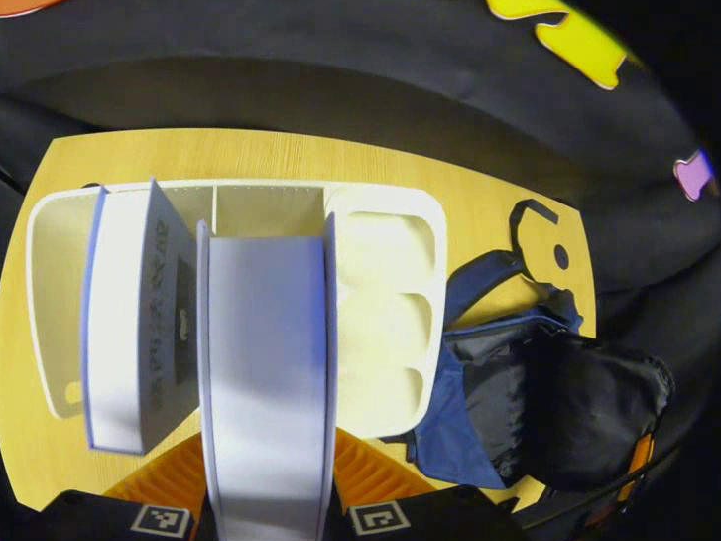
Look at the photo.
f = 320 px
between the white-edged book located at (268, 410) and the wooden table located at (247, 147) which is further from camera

wooden table

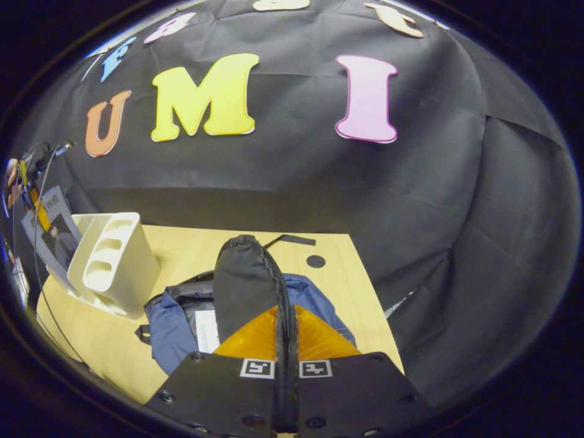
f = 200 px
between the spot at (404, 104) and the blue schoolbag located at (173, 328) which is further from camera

spot at (404, 104)

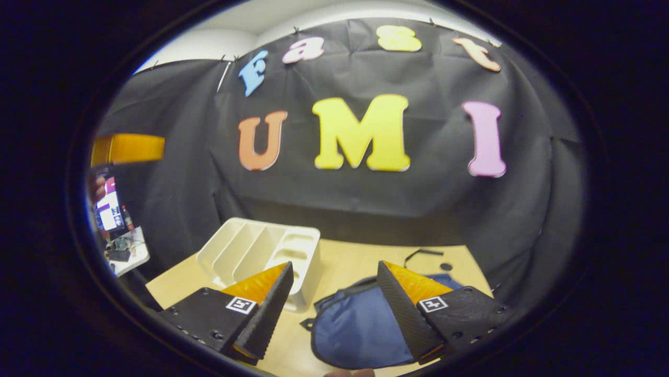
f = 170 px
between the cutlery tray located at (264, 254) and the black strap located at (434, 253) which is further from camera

black strap

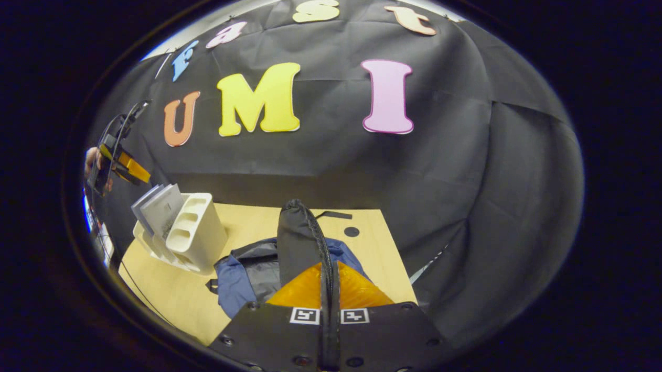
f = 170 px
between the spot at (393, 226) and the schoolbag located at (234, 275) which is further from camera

spot at (393, 226)

